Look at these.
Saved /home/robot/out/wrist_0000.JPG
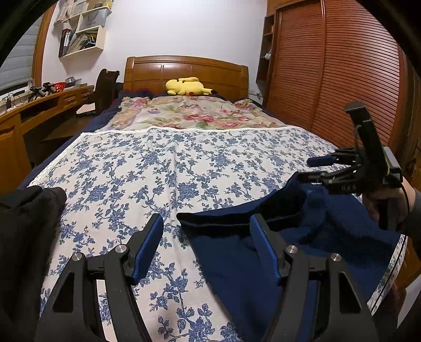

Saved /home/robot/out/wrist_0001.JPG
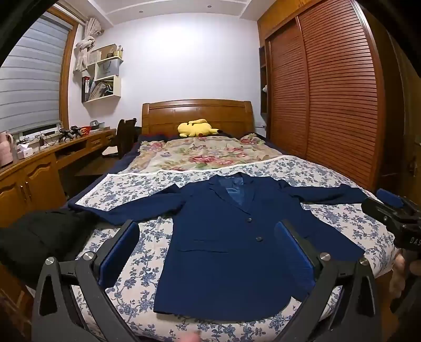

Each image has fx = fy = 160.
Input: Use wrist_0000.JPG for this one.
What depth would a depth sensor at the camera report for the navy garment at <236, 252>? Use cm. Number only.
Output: 21.9
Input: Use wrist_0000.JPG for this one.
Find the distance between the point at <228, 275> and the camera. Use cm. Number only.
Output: 18.6
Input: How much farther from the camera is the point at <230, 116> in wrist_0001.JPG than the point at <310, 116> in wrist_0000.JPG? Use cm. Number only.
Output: 96.4
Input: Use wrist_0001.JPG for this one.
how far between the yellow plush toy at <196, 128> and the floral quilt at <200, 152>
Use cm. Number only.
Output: 53.5
